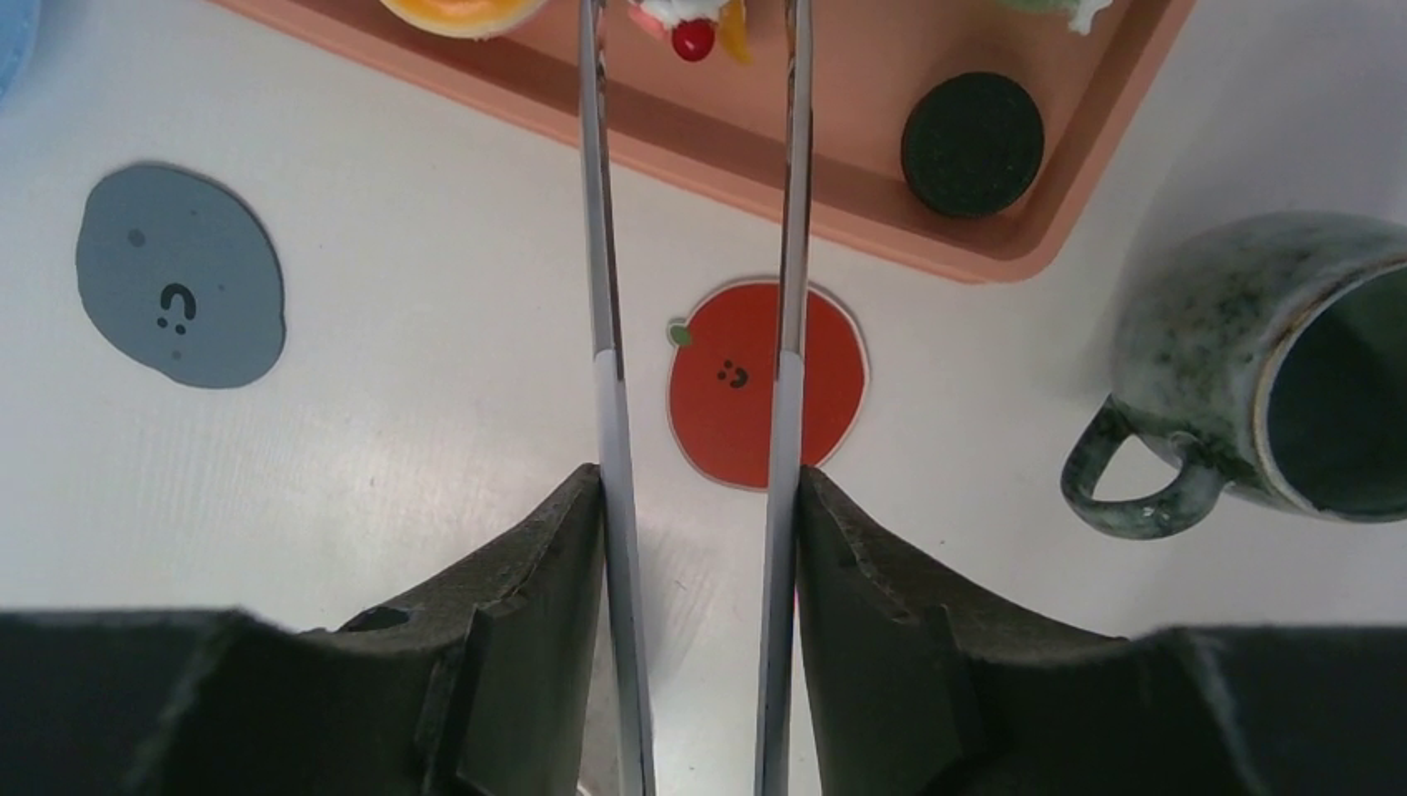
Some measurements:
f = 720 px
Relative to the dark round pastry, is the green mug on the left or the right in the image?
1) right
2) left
1
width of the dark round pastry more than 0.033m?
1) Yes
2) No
1
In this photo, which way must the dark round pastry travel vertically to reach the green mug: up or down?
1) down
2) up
1
